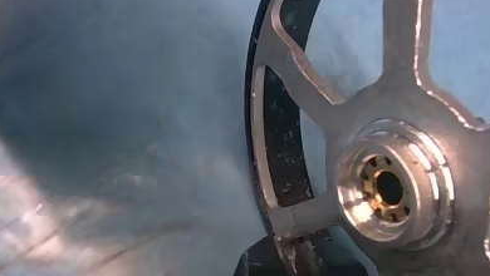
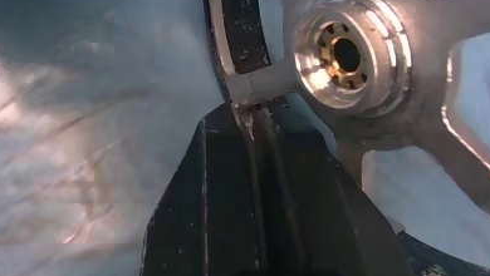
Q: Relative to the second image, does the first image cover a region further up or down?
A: Up
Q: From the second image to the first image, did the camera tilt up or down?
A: Up
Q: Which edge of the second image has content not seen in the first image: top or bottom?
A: Bottom
